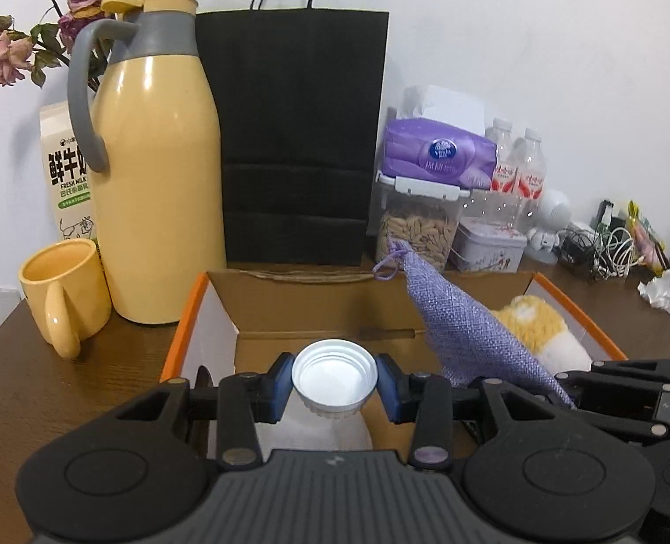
- How far into the scene is the purple tissue pack seen at (440, 154), counting from the camera?
- 348 mm
- I want to know how far the yellow mug seen at (62, 290) is from the camera.
- 211 mm
- Tell me the distance from the viewpoint to the small tin seen at (488, 246).
- 418 mm
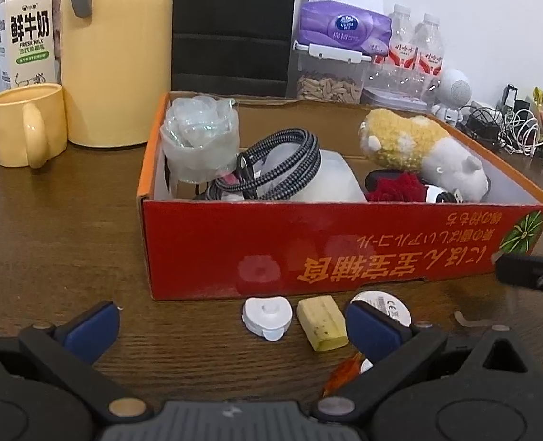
- How far into the scene is the point at (145, 278), counting from the camera?
- 215 mm
- I want to know how far the small cap seen at (266, 316) is from the camera.
- 191 mm
- Tell me the distance from the viewpoint to the cardboard box seen at (340, 250).
- 202 mm
